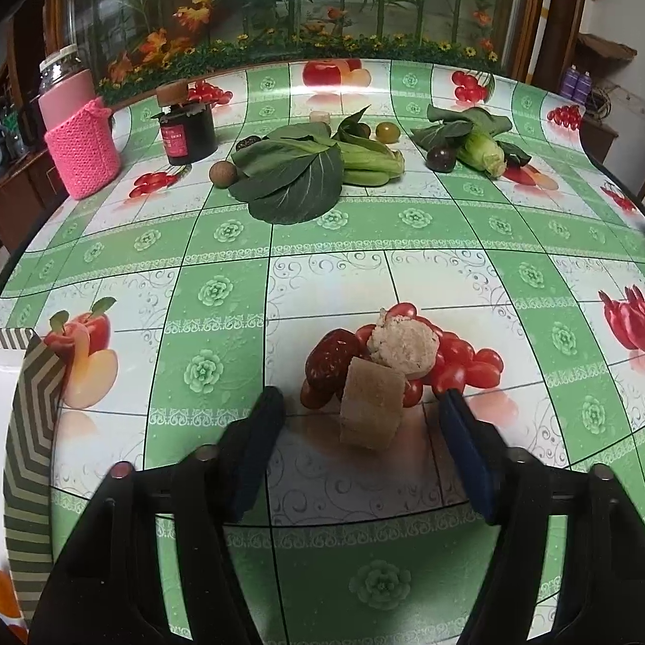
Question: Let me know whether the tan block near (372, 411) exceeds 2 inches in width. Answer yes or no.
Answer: no

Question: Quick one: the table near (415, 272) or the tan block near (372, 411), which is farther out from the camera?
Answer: table

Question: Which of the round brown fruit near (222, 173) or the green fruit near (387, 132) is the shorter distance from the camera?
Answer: round brown fruit

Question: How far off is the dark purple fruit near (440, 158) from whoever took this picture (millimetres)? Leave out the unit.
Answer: 246

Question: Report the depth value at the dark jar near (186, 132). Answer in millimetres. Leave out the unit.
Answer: 226

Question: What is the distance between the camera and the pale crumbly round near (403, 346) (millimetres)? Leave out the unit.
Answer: 128

